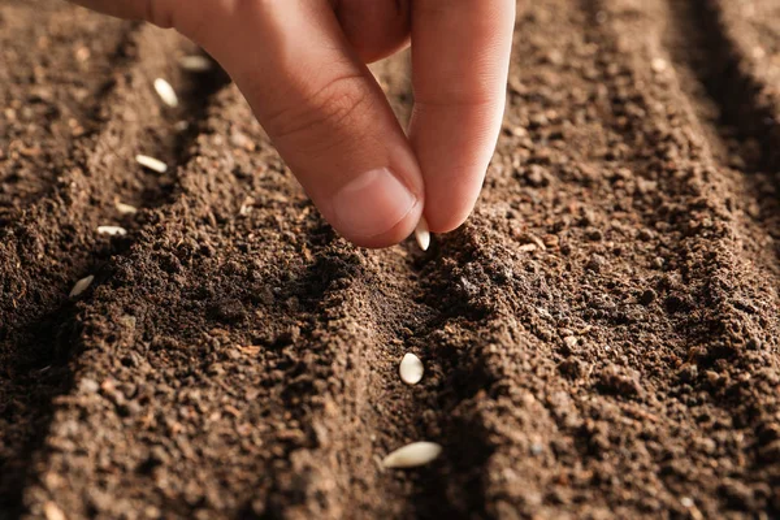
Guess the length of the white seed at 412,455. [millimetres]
My estimate is 10 millimeters.

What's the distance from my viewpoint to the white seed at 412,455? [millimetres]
Roughly 195 millimeters.

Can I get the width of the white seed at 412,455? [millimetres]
Maybe 4 millimeters.

